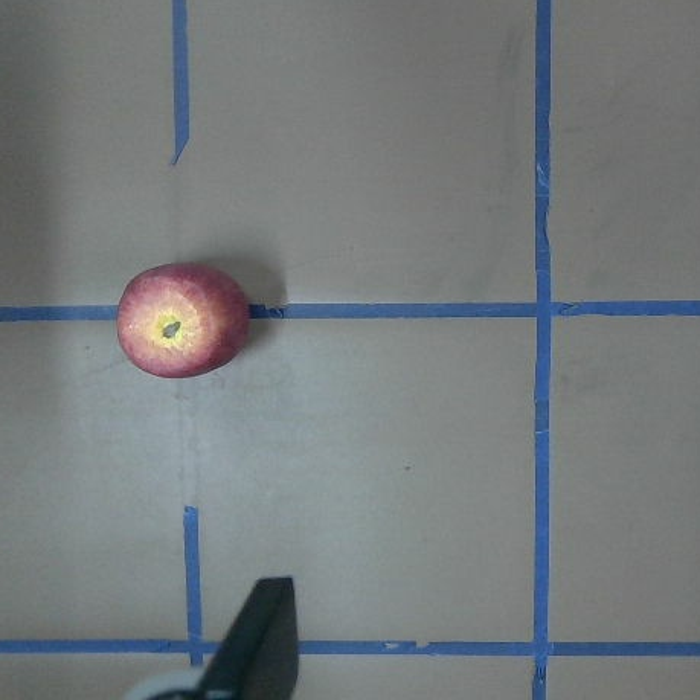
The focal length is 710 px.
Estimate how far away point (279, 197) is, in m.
0.480
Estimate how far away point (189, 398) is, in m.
0.493
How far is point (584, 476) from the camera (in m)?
0.490
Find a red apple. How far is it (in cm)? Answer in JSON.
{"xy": [182, 319], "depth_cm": 42.3}
